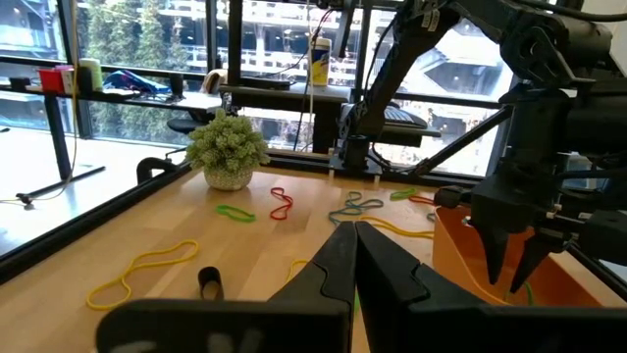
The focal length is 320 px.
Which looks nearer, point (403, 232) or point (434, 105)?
point (403, 232)

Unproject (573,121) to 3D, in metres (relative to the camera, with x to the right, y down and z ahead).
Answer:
(0.226, -0.048, 0.271)

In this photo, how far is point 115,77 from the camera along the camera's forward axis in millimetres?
2001

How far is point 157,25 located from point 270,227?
2.930 meters

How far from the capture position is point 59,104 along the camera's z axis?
7.545 ft

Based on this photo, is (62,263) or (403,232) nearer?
(62,263)

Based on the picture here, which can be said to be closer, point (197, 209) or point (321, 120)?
point (197, 209)

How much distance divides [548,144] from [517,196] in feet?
0.191

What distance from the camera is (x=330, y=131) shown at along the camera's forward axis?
1.135 metres

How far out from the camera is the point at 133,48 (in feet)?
9.176

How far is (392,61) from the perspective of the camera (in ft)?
1.837

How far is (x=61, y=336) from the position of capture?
27.3 centimetres

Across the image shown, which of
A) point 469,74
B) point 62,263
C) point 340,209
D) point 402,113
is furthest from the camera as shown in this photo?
point 469,74

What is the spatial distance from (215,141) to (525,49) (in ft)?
1.454

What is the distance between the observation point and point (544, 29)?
287 mm

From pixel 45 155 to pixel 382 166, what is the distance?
3656 mm

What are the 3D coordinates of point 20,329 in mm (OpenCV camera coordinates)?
(-255, 134, 276)

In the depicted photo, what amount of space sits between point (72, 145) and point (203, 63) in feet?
4.685

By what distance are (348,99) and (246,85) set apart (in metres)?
0.383

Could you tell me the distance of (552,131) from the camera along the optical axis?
28.8 centimetres

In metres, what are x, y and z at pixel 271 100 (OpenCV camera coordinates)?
(-0.152, -0.273, 1.147)

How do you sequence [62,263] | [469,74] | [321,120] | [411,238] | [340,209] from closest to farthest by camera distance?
[62,263], [411,238], [340,209], [321,120], [469,74]

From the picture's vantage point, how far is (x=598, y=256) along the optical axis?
0.879 ft
